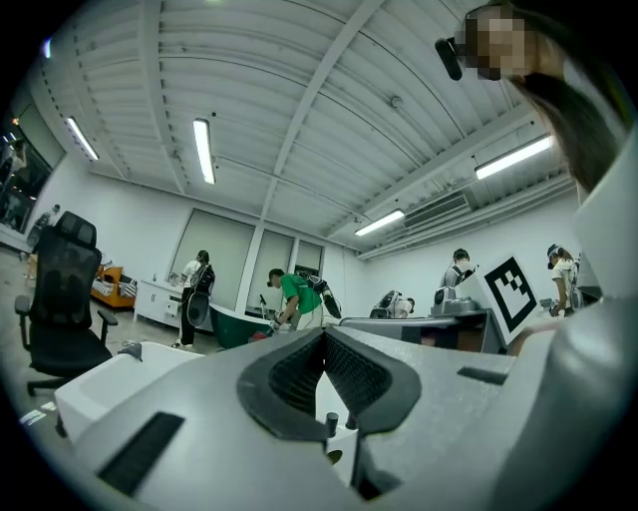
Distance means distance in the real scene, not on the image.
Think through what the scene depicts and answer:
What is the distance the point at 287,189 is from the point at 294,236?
1.434 meters

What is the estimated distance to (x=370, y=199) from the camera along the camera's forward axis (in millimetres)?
2628

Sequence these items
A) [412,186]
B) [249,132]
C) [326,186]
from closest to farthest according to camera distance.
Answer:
[249,132] → [412,186] → [326,186]

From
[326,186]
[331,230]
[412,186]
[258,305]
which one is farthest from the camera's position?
[331,230]

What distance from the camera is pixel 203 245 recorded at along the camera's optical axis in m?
2.852

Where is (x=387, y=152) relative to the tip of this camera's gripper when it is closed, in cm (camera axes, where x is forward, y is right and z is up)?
(155.8, 87.1, 141.8)

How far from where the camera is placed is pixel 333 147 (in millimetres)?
1744

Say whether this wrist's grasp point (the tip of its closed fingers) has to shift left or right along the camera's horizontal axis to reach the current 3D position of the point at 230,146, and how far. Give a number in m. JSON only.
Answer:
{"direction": "left", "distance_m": 1.352}

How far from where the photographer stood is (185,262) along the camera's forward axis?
2589mm

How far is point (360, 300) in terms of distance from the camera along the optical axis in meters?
4.313

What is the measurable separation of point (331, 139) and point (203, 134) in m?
1.557

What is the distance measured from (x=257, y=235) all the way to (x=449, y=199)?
3.948 m

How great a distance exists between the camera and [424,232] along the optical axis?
2782mm

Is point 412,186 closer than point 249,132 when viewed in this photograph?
No

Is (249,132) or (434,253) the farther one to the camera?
(434,253)

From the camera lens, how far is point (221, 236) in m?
3.083

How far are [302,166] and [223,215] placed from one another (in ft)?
7.512

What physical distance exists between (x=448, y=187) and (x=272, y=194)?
10.063 ft

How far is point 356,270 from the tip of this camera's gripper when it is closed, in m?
4.525

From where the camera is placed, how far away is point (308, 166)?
6.901ft

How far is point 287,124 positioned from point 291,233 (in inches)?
102.80

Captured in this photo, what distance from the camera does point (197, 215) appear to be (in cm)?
288.0

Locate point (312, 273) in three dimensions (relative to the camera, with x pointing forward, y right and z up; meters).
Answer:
(3.928, -0.218, -0.495)

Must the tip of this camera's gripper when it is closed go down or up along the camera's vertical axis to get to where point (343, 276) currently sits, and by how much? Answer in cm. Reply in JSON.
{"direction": "down", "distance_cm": 56.7}

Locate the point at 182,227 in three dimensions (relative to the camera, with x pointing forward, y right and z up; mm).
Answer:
(2635, -3075, 630)

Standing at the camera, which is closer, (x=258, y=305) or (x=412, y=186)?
(x=412, y=186)

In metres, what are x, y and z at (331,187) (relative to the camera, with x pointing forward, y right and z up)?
(2.487, 0.186, 1.190)
